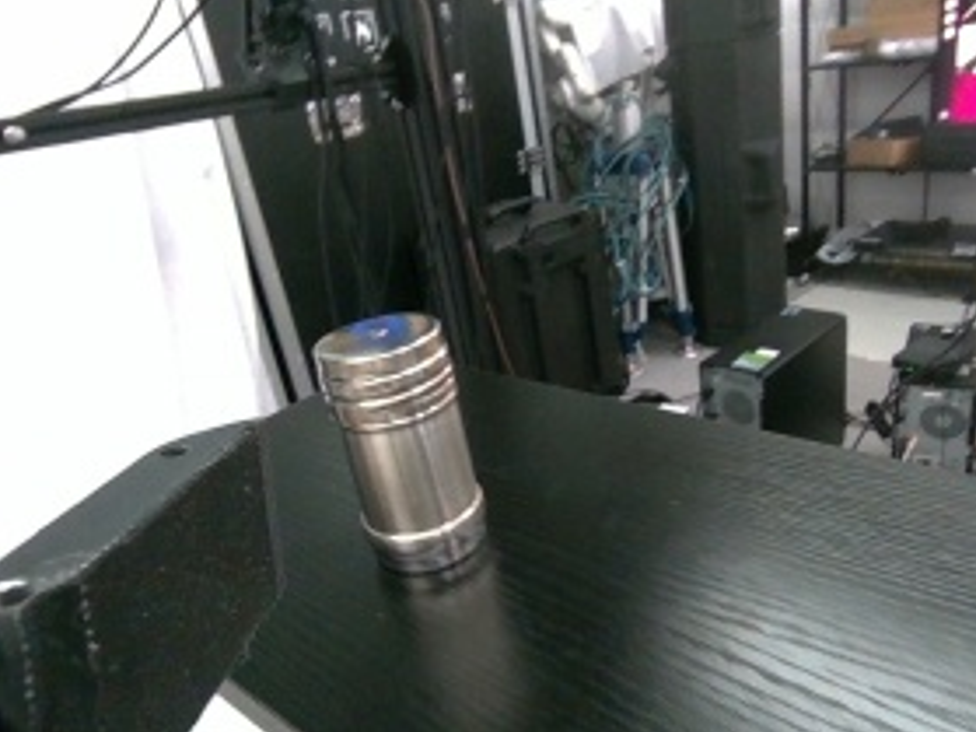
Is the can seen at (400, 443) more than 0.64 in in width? Yes.
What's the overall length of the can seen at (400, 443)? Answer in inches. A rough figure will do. 3 in or so.
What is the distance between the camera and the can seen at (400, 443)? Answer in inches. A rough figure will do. Estimated at 9 in.
